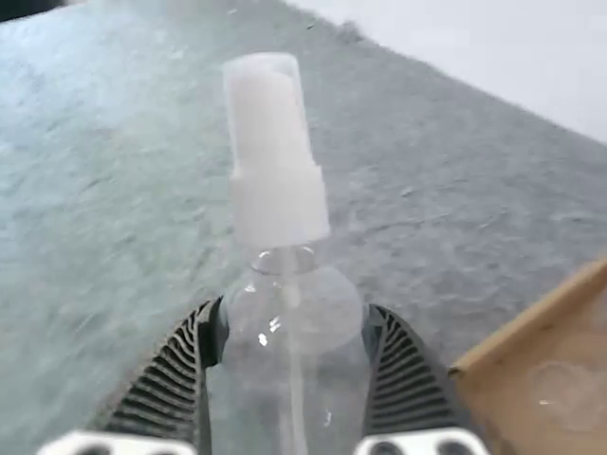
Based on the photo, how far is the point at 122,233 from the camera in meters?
0.29

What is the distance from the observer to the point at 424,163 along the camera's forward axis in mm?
354

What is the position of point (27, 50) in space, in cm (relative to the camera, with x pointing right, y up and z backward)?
(-29.9, 18.7, -44.8)

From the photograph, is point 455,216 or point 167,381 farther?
point 455,216

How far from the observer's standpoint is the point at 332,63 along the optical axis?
18.06 inches

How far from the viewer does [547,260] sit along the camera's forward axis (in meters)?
0.29

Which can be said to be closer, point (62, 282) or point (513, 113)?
point (62, 282)

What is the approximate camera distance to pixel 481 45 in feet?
1.37

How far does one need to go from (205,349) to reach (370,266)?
7.22 inches

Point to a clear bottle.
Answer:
(284,321)

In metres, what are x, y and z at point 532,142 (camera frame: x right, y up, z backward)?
(0.196, 0.076, -0.381)

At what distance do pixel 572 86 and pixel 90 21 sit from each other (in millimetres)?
519

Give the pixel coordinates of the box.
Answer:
(541,321)

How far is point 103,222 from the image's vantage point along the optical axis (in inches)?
11.56

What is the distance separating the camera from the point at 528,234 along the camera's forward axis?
1.004 feet

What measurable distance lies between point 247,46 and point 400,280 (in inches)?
13.12

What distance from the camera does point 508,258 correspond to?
0.952 feet

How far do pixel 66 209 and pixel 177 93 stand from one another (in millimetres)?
162

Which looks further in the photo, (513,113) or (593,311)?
(513,113)
